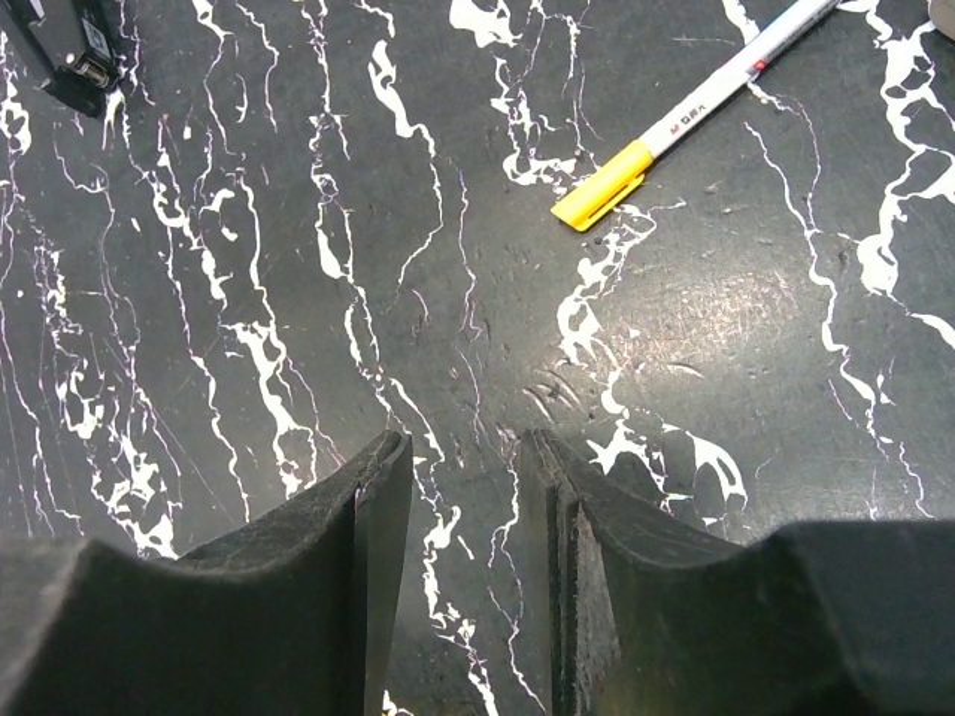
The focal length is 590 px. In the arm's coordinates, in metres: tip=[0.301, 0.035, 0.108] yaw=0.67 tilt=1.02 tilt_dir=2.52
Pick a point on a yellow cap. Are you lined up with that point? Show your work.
Yellow cap: pixel (618, 178)
Where the gripper would land if it went straight down: (549, 422)
Error right in the image ≈ 0.032 m
Error up in the image ≈ 0.093 m
Image right, in the arm's axes = (cos(yaw), sin(yaw)) = (cos(0.67), sin(0.67)) = (0.784, 0.621)
Image up, in the arm's axes = (-sin(yaw), cos(yaw)) = (-0.621, 0.784)
Move = error right * image right + error up * image up = 0.032 * (0.784, 0.621) + 0.093 * (-0.621, 0.784) = (-0.033, 0.093) m
Goal = tip + move = (0.301, 0.035) + (-0.033, 0.093) = (0.268, 0.128) m
Length of the move = sqrt((-0.033)^2 + 0.093^2) = 0.099 m
Lined up (within 0.02 m)? 0.099 >= 0.02, so no
